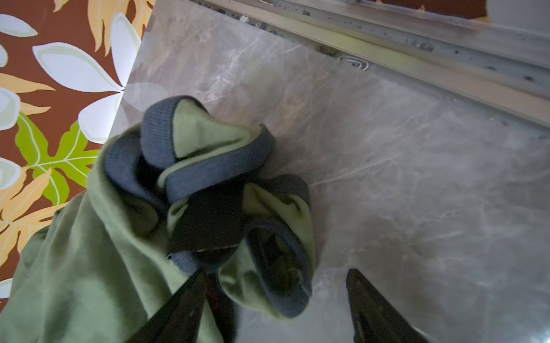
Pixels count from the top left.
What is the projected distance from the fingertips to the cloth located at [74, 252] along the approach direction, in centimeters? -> approx. 2.1 cm
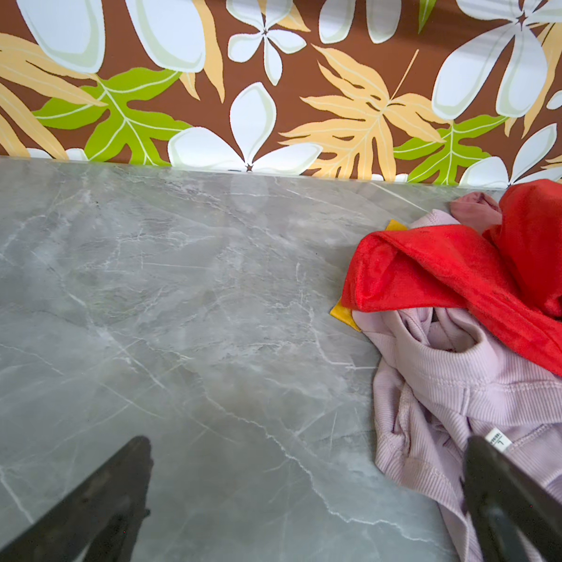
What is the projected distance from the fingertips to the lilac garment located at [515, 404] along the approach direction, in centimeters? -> approx. 8.4 cm
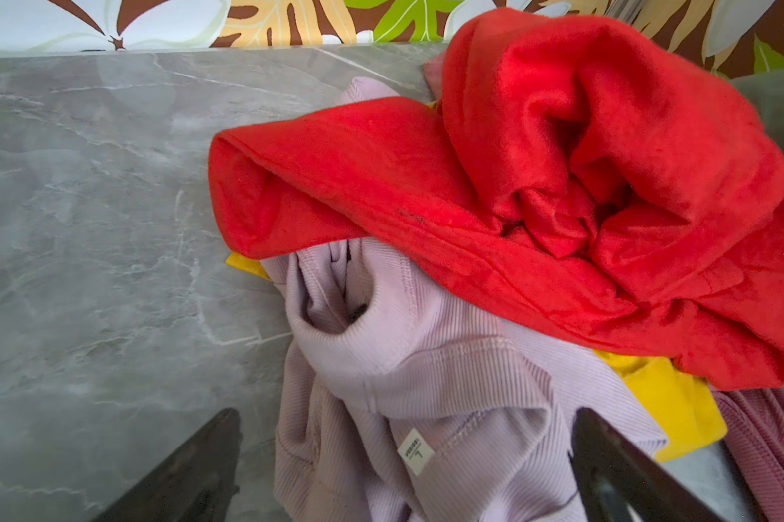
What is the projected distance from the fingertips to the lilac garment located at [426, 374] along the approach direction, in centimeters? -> approx. 4.1 cm
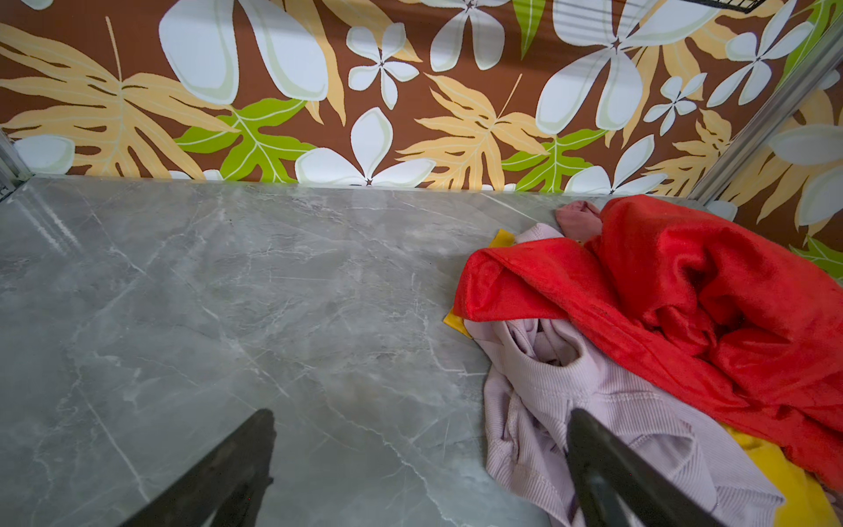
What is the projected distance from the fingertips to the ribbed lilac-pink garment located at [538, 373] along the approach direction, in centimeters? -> approx. 9.1 cm
